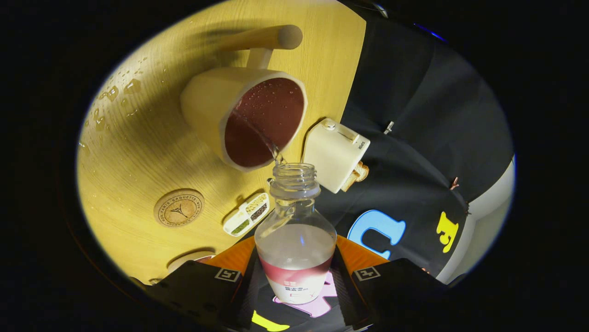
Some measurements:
the small divided white tray at 245,215 vs the round cork coaster at 179,207 closest	round cork coaster
point 369,135 vs point 210,173 closest	point 210,173
point 192,182 vs the cream toaster-like box at 336,154 closest	point 192,182
